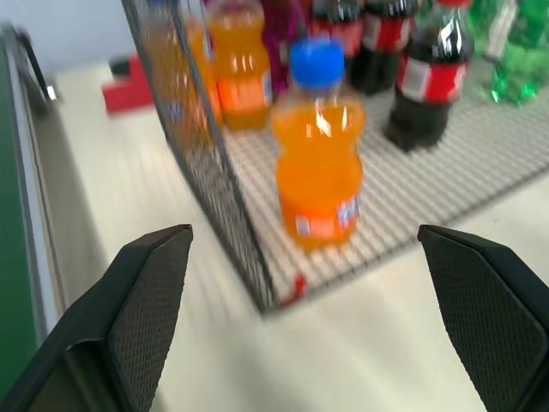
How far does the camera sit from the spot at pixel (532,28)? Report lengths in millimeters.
363mm

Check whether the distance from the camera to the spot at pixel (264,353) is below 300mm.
yes

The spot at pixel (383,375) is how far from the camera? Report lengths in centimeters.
21.4cm

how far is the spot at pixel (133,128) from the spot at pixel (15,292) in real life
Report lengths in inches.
11.3in

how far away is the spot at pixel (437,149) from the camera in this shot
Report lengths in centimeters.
37.0cm

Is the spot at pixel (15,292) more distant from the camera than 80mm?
yes

